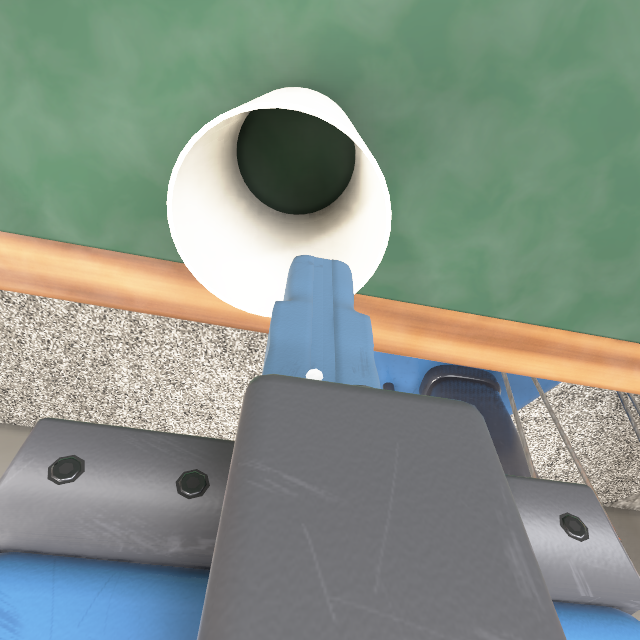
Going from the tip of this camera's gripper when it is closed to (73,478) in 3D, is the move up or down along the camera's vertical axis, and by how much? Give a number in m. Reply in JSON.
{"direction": "down", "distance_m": 0.032}

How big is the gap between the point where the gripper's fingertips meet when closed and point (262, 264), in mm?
122

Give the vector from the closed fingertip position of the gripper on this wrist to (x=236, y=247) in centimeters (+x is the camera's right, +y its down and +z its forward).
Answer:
(-4.9, -3.4, 11.2)

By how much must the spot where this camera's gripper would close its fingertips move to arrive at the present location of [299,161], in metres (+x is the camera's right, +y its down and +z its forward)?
(-0.013, -0.104, 0.163)

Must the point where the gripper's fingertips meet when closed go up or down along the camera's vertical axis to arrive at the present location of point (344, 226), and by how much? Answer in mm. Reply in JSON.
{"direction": "up", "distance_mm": 50}

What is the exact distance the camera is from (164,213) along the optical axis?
343mm

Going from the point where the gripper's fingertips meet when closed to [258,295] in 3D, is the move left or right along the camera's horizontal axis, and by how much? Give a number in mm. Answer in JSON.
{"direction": "left", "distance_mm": 32}

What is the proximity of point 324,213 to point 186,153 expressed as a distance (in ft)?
0.499

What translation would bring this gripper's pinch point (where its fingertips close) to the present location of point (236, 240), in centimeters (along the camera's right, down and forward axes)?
(-5.0, -3.9, 11.7)

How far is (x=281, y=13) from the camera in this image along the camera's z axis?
27.3 centimetres

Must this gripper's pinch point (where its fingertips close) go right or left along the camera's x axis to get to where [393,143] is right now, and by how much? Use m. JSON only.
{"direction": "right", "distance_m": 0.053}

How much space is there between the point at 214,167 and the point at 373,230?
0.347 feet

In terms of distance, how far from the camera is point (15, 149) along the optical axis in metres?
0.319

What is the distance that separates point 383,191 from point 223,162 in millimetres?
132

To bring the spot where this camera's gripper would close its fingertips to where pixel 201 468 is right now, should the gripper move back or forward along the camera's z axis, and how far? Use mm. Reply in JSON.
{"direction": "back", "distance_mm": 90}

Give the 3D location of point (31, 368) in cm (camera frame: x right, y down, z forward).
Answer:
(-90.4, 15.2, 140.0)

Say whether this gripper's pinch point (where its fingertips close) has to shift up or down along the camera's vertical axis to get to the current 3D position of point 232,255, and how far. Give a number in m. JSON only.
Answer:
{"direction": "up", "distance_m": 0.028}

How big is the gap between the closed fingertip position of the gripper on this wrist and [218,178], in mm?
155

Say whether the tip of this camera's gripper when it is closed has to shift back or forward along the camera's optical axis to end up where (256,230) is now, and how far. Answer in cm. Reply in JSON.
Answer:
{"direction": "forward", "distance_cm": 14.4}

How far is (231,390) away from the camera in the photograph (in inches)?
56.64
